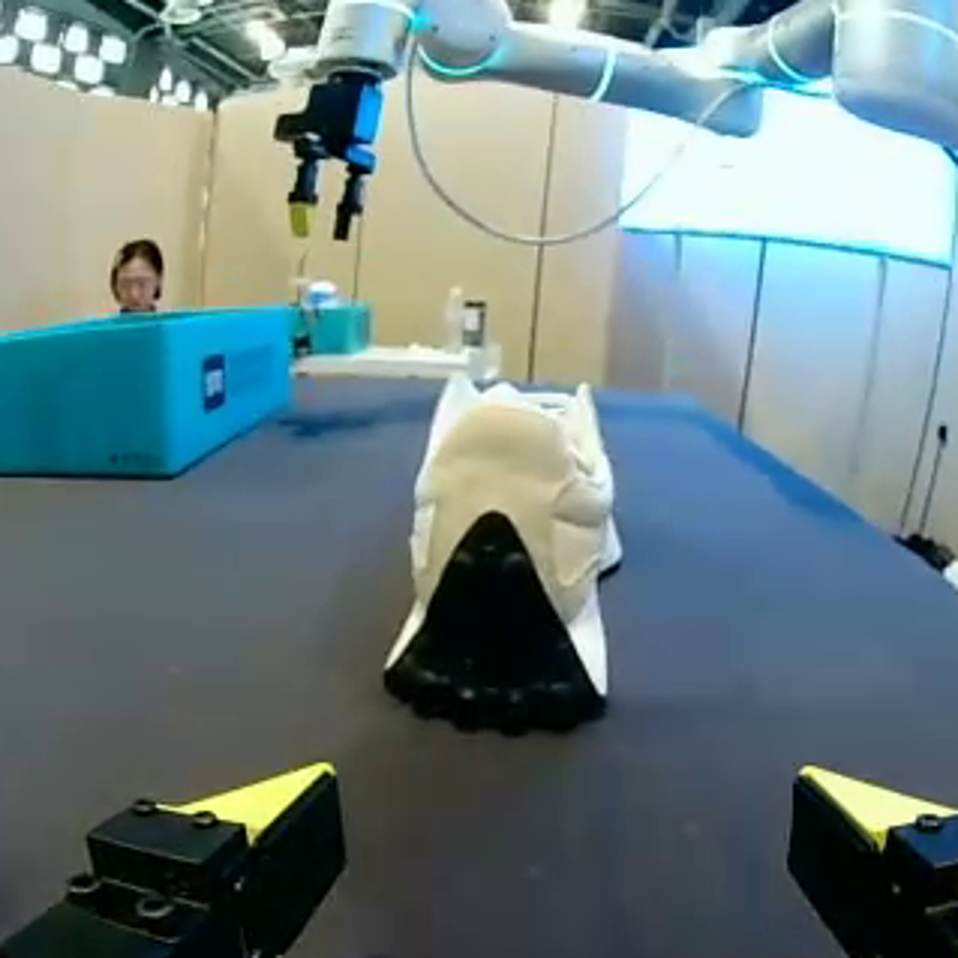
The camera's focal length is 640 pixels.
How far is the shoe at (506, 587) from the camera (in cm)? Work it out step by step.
True span ≈ 12.5 cm
Endpoints: (491, 726), (527, 395)
Span in the image = √((527 − 491)² + (726 − 395)²) = 333 px
Depth = focal length × true span ÷ span in the image = 640 × 12.5 ÷ 333 = 24.0 cm
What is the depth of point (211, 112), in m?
2.12
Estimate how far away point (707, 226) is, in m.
1.71
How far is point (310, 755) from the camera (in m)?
0.21
